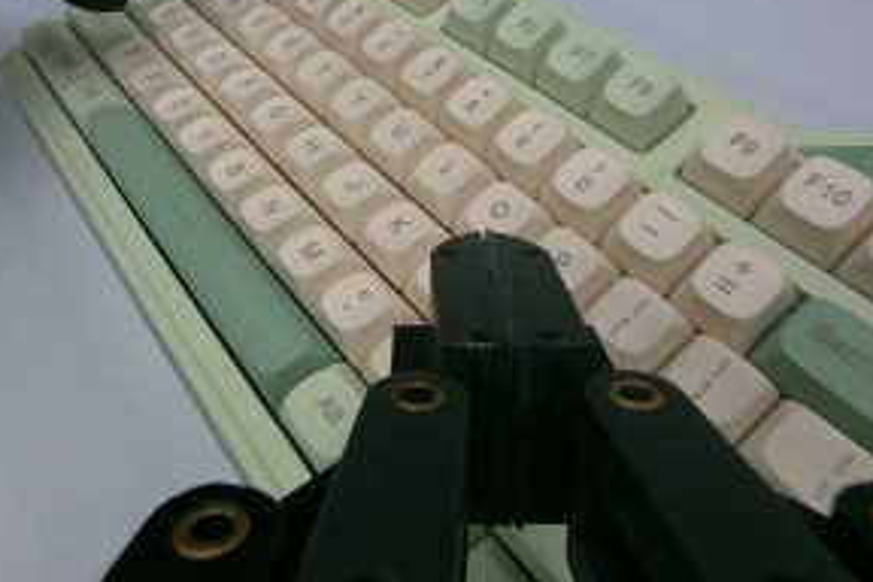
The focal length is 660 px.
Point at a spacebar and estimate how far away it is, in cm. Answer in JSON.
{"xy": [268, 331], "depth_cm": 14.4}
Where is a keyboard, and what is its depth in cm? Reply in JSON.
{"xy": [334, 104], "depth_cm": 18.1}
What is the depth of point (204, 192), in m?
0.178
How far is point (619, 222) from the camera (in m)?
0.139
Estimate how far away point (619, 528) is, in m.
0.062
